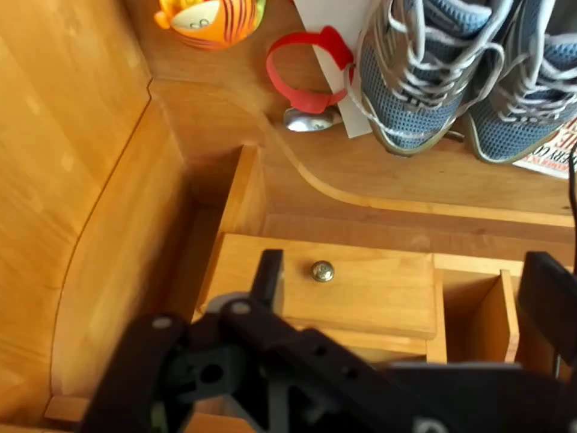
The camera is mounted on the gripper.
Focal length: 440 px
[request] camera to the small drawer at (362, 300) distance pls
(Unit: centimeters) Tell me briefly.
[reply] From the viewpoint of this photo, the small drawer at (362, 300) is 39.1 centimeters away.
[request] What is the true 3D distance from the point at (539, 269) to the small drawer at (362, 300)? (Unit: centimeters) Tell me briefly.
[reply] The point at (539, 269) and the small drawer at (362, 300) are 25.7 centimeters apart.
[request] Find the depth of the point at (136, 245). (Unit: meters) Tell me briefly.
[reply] From where the picture was taken, the point at (136, 245) is about 0.484 meters away.
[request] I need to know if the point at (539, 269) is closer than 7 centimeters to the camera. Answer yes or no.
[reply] No.
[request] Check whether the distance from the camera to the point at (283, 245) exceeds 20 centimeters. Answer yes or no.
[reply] Yes.
